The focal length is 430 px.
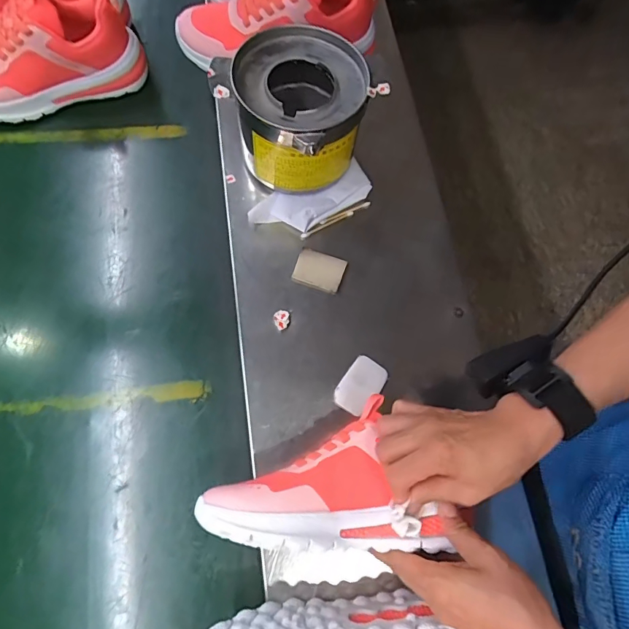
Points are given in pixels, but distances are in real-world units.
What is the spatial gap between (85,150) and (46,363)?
0.270 m

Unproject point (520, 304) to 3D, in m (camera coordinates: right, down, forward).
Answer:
(0.621, -0.030, 1.281)

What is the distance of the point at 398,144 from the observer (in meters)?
0.525

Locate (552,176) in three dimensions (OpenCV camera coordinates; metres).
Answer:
(0.787, -0.458, 1.408)

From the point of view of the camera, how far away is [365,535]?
33.8 cm

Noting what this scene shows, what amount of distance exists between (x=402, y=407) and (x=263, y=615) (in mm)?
207

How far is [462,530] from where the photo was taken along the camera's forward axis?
0.329m

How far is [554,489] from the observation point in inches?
19.03

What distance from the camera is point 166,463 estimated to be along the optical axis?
17.22 inches

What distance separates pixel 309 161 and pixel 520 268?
3.310ft

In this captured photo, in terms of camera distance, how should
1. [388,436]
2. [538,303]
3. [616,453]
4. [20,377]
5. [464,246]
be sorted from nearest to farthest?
1. [388,436]
2. [616,453]
3. [20,377]
4. [538,303]
5. [464,246]

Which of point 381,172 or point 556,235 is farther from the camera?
point 556,235

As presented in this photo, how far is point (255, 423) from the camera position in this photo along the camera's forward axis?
1.403ft

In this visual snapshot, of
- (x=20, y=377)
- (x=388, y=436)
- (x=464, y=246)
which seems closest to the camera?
(x=388, y=436)

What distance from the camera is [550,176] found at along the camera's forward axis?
1411 millimetres

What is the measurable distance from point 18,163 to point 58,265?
0.438 feet

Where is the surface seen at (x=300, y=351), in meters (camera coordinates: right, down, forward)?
(-0.015, 0.040, 0.457)

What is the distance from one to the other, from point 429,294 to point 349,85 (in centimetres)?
24.2

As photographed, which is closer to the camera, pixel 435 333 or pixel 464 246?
pixel 435 333

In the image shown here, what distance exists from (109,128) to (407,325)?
462 mm

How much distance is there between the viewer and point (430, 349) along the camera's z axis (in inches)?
19.07

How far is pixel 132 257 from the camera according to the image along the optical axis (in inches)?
20.02
